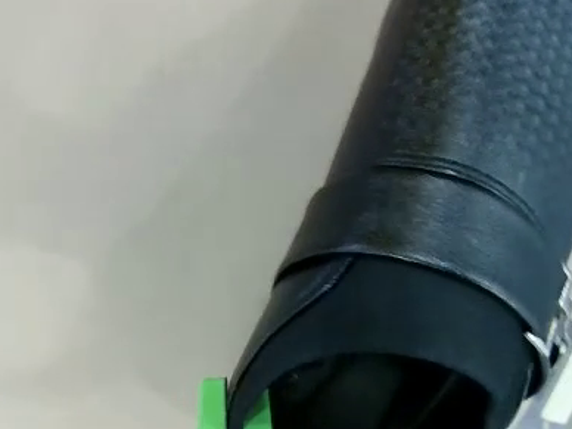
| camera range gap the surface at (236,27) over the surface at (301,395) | 0.042 metres |
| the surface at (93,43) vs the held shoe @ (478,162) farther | The surface at (93,43) |
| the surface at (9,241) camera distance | 0.211 metres |
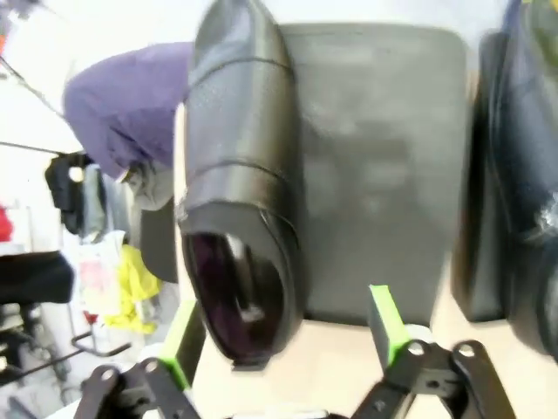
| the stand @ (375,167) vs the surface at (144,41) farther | The surface at (144,41) |
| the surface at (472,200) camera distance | 0.234 metres |
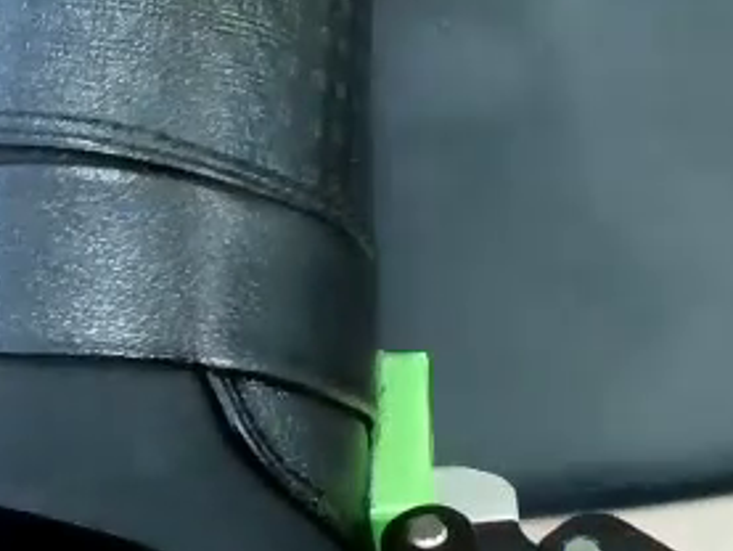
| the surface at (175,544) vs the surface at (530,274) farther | The surface at (530,274) |
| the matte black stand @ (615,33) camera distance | 0.211 metres |
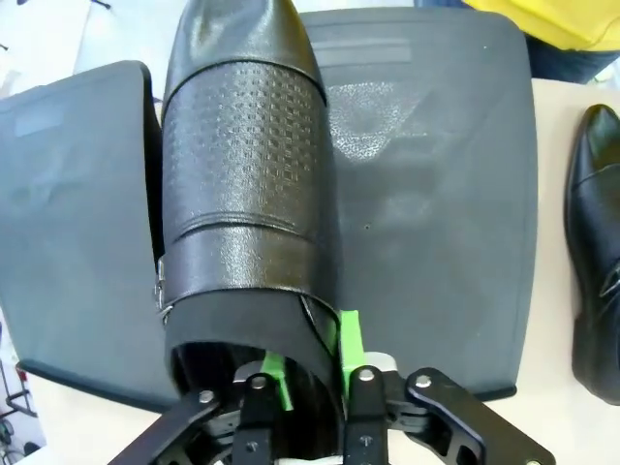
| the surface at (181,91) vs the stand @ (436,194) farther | The stand @ (436,194) |
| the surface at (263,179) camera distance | 0.123 metres |
